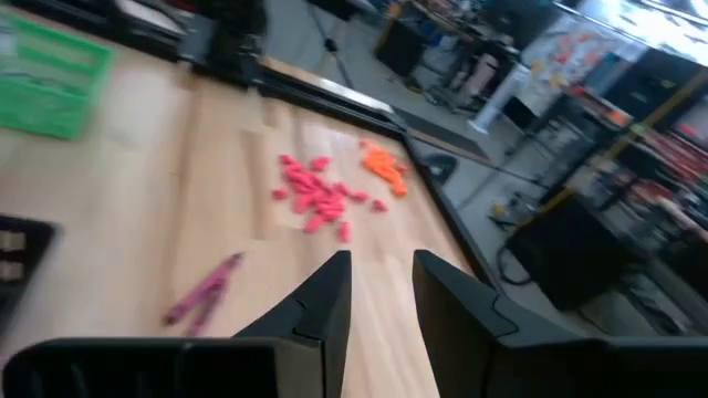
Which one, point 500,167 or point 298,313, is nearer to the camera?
point 298,313

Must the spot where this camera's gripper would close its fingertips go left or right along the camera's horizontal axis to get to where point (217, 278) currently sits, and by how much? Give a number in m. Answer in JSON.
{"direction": "left", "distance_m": 0.124}

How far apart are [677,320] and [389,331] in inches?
107.37

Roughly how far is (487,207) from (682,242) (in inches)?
46.17

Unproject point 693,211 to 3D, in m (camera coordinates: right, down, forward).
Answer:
(1.986, 0.061, 2.062)

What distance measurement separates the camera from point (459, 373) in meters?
0.07

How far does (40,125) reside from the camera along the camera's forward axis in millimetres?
320

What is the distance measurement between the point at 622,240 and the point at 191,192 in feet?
7.76

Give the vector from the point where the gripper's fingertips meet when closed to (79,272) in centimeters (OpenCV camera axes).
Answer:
(-20.7, 3.3, 14.7)

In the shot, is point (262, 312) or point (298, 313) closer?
point (298, 313)

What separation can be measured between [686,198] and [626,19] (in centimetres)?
284.6

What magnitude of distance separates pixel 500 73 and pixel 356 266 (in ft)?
14.78

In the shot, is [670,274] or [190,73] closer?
[190,73]

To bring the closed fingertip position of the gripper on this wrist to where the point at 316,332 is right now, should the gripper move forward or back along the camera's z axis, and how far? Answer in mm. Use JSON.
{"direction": "back", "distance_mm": 50}

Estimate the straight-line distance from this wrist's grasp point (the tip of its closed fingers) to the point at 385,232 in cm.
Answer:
37.3

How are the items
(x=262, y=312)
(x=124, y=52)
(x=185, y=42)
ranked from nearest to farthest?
(x=262, y=312) < (x=124, y=52) < (x=185, y=42)

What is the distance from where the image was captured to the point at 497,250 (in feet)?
7.83

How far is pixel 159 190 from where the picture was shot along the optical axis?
0.35m

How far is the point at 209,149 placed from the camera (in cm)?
43.0

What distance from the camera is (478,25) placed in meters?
4.21

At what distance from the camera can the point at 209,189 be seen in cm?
38.2

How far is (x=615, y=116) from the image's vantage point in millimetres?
2426

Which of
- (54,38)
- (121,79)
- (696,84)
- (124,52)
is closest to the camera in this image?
(54,38)

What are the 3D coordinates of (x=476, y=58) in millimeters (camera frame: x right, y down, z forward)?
(1505, -1732, 4305)

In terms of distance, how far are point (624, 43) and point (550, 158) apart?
1552 millimetres

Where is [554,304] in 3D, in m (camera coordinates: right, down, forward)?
(1.238, 0.630, 2.166)

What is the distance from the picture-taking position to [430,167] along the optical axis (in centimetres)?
67.8
